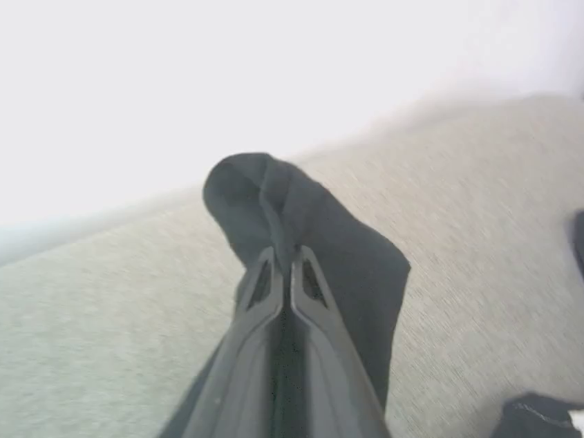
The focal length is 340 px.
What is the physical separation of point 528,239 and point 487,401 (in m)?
0.147

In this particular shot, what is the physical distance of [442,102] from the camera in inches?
20.46

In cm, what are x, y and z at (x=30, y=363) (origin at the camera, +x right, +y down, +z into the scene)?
(-15.0, 8.3, 19.5)

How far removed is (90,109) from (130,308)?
0.177 meters

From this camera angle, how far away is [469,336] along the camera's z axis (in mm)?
224

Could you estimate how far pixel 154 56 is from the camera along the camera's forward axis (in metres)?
0.271

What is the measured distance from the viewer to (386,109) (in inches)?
18.53

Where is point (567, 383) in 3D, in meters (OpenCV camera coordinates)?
(0.177, 0.106, 0.212)

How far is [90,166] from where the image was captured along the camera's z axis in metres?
0.335

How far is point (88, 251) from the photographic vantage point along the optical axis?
24.4cm

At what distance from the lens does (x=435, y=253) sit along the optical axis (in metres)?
0.262

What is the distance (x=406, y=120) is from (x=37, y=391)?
1.701ft

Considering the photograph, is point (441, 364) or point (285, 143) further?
point (285, 143)

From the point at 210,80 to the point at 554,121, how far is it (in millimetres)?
420

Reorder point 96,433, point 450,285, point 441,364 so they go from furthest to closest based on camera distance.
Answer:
1. point 450,285
2. point 441,364
3. point 96,433

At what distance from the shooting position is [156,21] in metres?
0.247

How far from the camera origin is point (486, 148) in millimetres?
354

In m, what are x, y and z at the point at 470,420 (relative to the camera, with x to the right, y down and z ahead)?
(0.102, 0.116, 0.194)

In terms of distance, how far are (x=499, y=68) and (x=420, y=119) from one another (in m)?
0.141

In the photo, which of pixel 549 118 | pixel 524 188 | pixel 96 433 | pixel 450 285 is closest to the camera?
pixel 96 433

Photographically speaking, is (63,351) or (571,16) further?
(571,16)

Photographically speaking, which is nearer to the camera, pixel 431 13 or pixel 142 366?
pixel 142 366

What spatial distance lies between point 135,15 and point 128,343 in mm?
224
